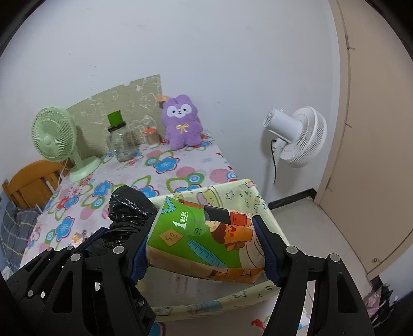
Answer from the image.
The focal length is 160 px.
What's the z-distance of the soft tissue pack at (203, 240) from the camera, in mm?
Roughly 88 millimeters.
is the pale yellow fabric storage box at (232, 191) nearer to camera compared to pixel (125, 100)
Yes.
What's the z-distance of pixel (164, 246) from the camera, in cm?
Roughly 7.7 centimeters.
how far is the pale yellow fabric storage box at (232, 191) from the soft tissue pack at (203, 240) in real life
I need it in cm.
Roughly 14.4 centimeters.
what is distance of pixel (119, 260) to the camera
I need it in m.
Roughly 0.064 meters.
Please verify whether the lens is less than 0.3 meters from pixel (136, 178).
No.
